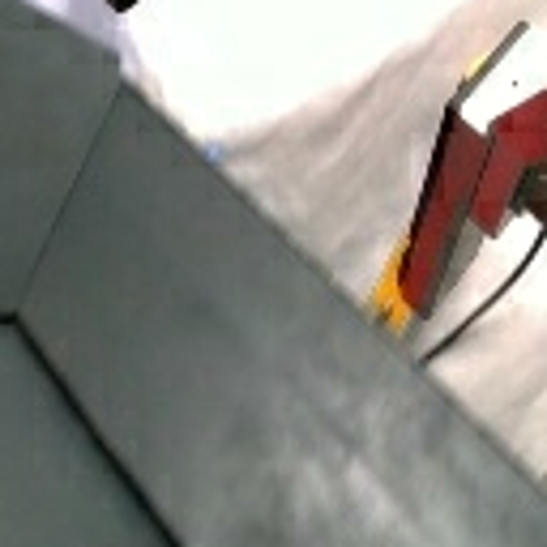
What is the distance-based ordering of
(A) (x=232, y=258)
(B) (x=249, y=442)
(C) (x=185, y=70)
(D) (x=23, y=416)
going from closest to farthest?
(D) (x=23, y=416) < (B) (x=249, y=442) < (A) (x=232, y=258) < (C) (x=185, y=70)

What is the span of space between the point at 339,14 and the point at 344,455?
318 mm

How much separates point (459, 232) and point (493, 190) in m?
0.014

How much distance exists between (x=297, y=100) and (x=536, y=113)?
0.519 metres

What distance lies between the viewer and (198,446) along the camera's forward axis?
0.472 metres

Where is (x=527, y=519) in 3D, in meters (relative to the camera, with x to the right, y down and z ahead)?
(0.170, 0.123, 0.465)

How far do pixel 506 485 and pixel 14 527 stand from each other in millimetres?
323

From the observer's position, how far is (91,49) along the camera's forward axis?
61.3 centimetres

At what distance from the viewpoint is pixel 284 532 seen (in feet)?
1.469

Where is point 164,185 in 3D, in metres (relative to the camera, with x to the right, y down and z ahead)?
(-0.097, -0.058, 0.585)

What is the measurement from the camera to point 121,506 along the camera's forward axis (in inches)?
17.55

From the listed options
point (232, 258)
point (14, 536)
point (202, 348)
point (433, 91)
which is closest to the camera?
point (14, 536)

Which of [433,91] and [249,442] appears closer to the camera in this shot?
[249,442]

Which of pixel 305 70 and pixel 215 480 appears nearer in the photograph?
pixel 215 480

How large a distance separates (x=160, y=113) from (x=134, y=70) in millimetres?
93

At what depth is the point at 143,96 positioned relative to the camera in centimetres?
64.1

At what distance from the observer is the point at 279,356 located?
20.14 inches

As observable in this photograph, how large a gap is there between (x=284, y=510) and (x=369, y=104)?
0.301 metres

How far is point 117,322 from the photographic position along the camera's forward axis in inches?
20.37

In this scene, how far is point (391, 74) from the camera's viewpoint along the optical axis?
24.11 inches

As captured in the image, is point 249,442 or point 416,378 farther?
point 416,378

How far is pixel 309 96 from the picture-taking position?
63.7 cm

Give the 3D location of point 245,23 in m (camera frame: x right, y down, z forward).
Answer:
(-0.029, -0.189, 0.665)
